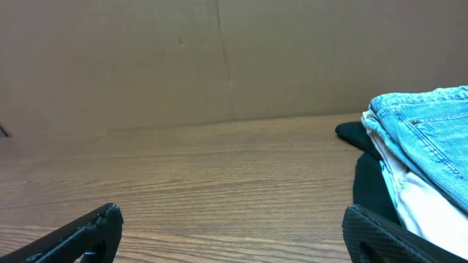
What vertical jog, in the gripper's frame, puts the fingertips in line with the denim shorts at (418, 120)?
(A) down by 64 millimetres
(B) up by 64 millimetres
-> (A)
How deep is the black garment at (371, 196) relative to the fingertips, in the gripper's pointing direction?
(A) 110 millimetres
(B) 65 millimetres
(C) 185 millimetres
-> (C)
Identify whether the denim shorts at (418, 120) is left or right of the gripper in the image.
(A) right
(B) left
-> (A)
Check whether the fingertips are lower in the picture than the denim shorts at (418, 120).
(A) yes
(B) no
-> (A)
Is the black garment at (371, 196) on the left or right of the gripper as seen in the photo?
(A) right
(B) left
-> (A)
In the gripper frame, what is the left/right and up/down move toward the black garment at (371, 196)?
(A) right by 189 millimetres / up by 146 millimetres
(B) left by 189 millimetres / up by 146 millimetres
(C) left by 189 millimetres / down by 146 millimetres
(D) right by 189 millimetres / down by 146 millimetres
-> (D)
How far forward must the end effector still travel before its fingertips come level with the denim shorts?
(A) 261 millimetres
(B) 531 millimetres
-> (A)
